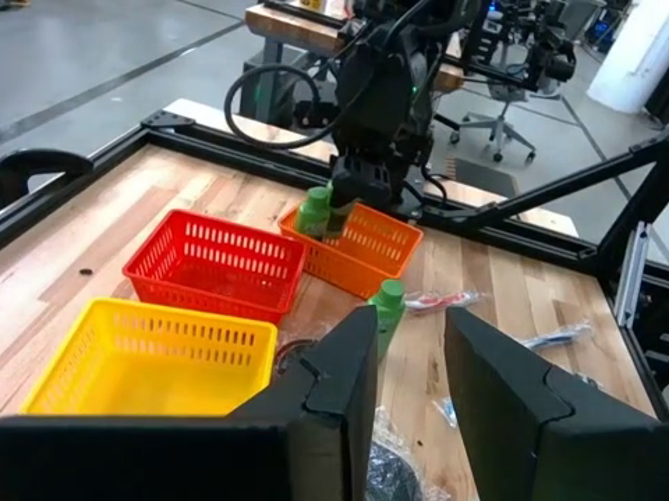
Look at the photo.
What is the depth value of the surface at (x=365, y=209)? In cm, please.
58.0
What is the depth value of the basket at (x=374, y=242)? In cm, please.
59.4
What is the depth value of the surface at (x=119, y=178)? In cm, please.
61.3
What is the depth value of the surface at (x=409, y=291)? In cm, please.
55.6
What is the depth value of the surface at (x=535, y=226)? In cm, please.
71.2
